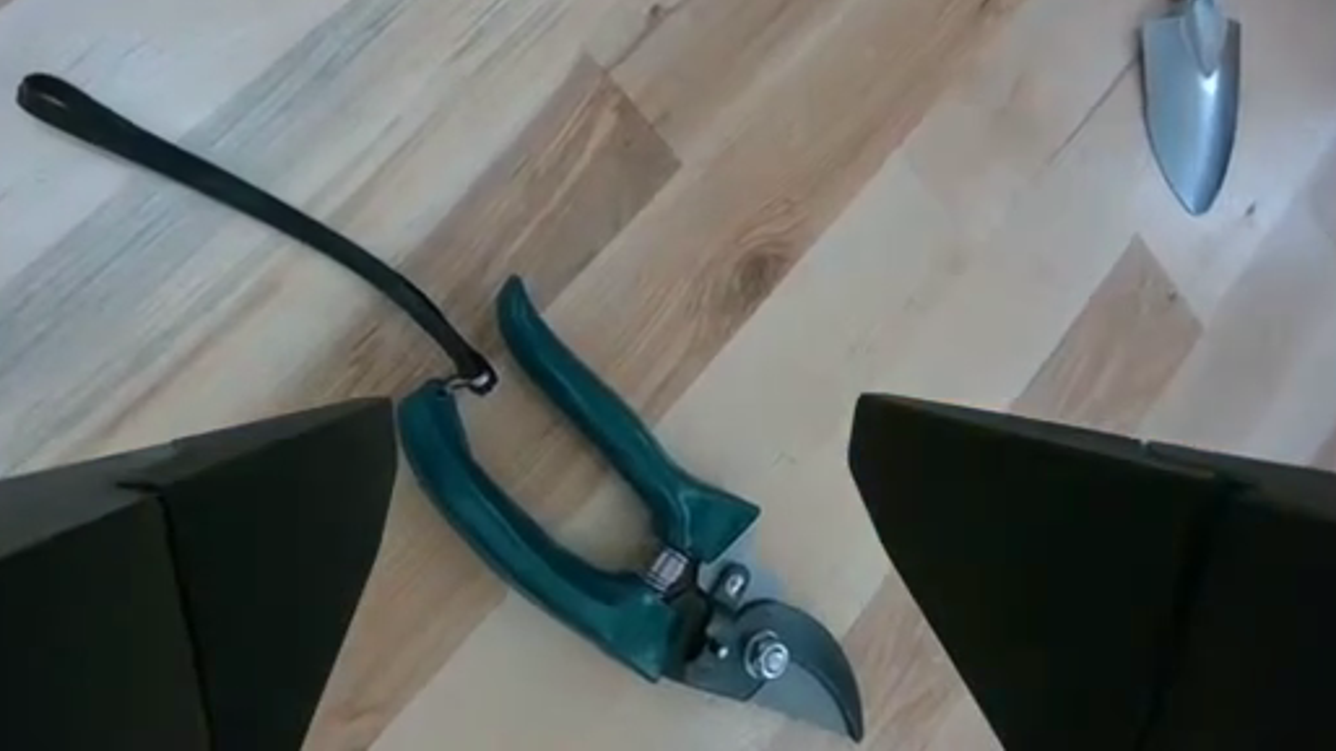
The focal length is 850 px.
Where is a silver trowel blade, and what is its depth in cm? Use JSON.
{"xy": [1191, 40], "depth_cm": 28.4}
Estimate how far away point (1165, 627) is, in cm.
6.7
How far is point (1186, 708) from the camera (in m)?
0.07
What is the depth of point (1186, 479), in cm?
6.5
